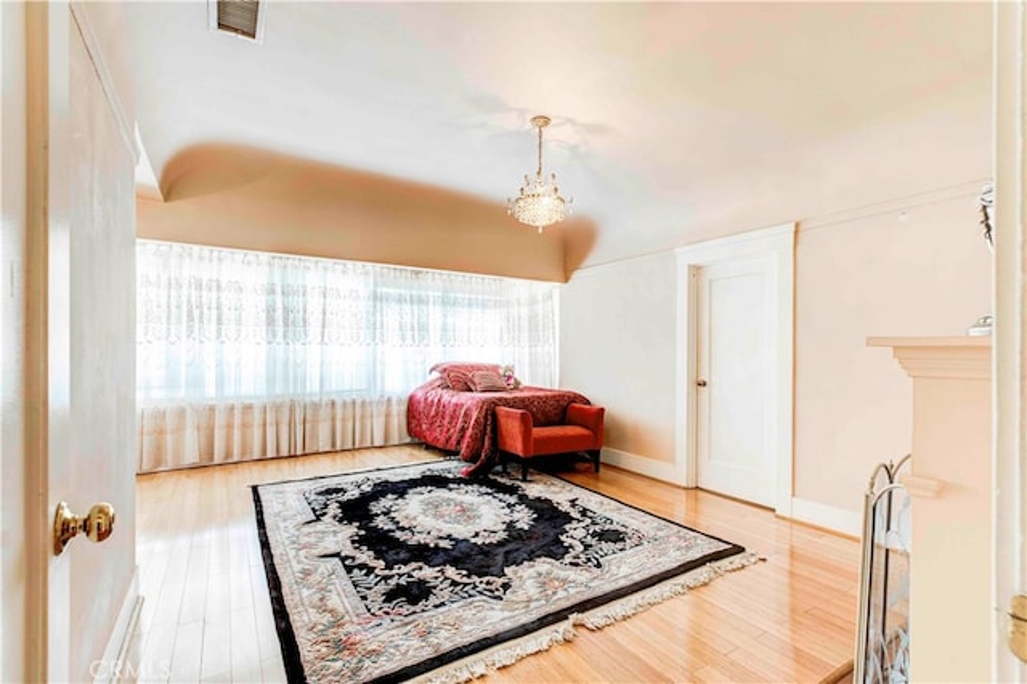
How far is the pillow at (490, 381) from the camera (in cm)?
521.9
